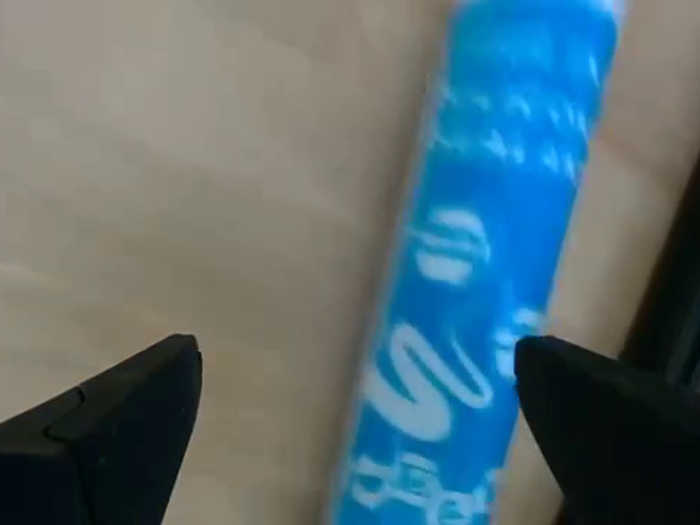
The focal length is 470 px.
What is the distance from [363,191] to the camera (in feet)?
0.57

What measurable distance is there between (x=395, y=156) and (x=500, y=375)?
0.08 meters

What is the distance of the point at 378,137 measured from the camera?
17.3cm

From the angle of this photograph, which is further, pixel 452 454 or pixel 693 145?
pixel 693 145

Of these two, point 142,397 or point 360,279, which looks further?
point 360,279

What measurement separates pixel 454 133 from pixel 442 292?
0.164 ft

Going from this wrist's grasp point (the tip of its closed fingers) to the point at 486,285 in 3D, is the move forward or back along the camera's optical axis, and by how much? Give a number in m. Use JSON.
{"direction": "forward", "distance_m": 0.038}

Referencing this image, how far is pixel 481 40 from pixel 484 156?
1.47 inches

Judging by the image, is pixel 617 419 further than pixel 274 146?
No

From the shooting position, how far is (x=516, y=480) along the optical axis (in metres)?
0.20

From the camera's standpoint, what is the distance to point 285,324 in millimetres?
166

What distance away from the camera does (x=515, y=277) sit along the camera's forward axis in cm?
14.9

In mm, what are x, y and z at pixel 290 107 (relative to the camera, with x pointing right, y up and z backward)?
(-21, 54, -162)

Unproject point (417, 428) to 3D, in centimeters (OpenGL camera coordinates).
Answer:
(2.1, -5.3, -15.2)

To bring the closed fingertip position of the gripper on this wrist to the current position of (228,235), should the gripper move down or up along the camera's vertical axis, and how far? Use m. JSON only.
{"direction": "up", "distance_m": 0.029}

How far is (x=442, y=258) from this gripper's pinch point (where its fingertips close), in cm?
5.1

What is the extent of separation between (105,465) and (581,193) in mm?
202

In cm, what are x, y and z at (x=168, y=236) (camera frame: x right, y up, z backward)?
(-6.0, 0.8, -15.1)

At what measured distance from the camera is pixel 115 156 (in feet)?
0.47

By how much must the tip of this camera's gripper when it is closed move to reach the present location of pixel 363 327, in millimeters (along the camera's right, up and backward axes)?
(3, -5, -66)

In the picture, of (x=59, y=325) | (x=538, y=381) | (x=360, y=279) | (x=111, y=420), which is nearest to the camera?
(x=111, y=420)

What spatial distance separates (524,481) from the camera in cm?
20.4

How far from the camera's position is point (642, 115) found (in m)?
0.21

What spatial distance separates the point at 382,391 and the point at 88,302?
10.0cm

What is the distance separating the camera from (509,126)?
0.15m

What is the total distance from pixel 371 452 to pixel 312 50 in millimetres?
139

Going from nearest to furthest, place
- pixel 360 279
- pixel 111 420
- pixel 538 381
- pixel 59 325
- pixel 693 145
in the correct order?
1. pixel 111 420
2. pixel 538 381
3. pixel 59 325
4. pixel 360 279
5. pixel 693 145
